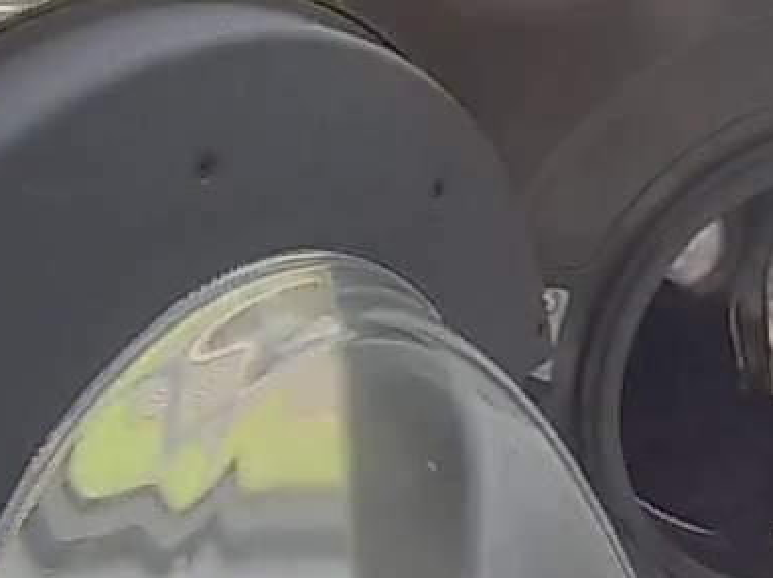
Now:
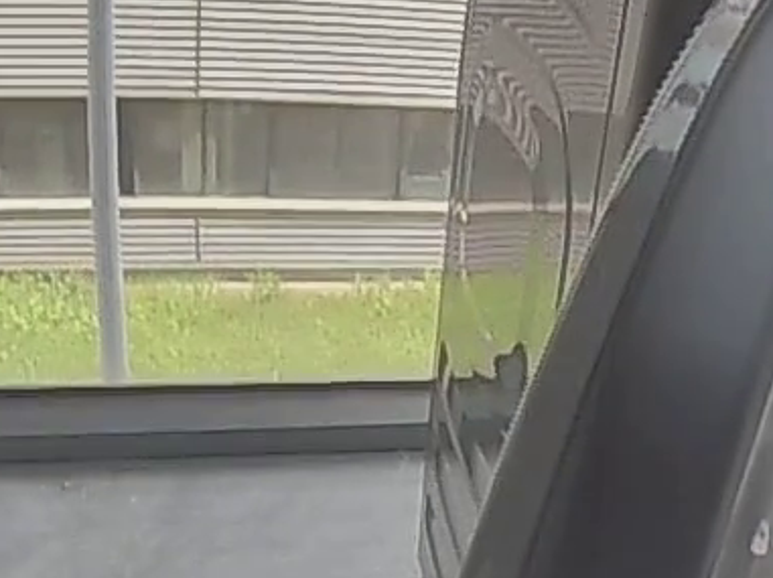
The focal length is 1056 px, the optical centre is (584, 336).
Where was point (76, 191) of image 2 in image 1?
hidden
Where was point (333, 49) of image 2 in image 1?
hidden
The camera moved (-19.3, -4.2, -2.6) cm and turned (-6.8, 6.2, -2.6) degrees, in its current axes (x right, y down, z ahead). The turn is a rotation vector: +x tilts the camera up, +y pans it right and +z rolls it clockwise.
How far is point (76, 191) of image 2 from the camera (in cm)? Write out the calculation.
In image 1: hidden, so can't triangulate
Estimated depth ≈ 108.2 cm
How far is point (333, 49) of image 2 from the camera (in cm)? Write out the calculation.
In image 1: hidden, so can't triangulate
Estimated depth ≈ 109.7 cm
